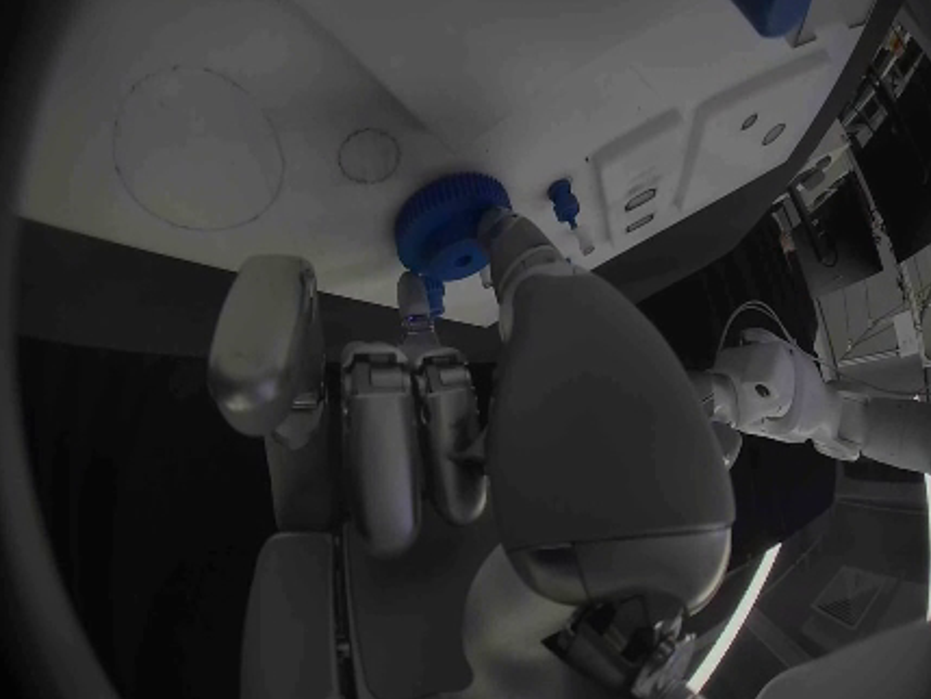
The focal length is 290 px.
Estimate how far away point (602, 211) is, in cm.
19.3
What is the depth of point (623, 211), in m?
0.184
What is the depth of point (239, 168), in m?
0.072
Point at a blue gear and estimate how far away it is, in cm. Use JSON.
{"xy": [435, 231], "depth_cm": 13.1}
